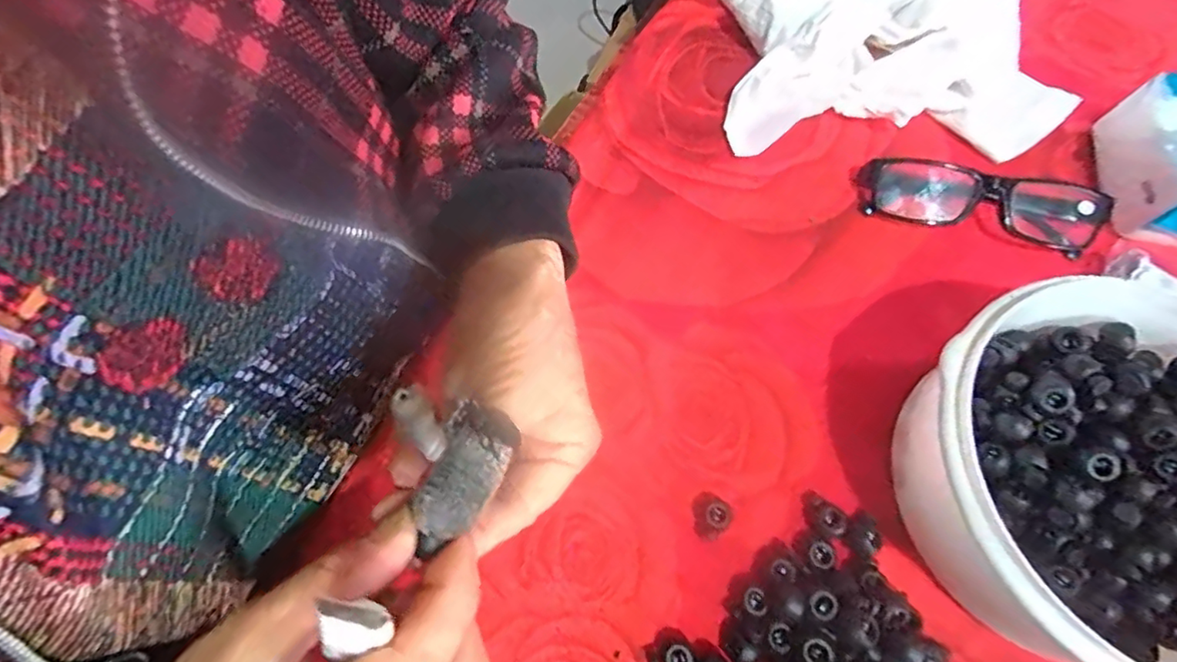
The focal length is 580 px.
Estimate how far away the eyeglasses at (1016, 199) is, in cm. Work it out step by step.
Edge pixels: (855, 175), (1102, 227)
Physical size ≈ 15.0 cm
Size in the image = sqrt((1102 - 855)^2 + (227 - 175)^2) = 252 px
Depth = focal length * physical size / size in the image = 580 * 15.0 / 252 = 34.5 cm
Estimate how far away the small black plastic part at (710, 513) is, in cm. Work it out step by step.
Edge pixels: (710, 492), (710, 539)
Physical size ≈ 2.2 cm
Size in the image = 539 - 492 = 47 px
Depth = focal length * physical size / size in the image = 580 * 2.2 / 47 = 27.1 cm
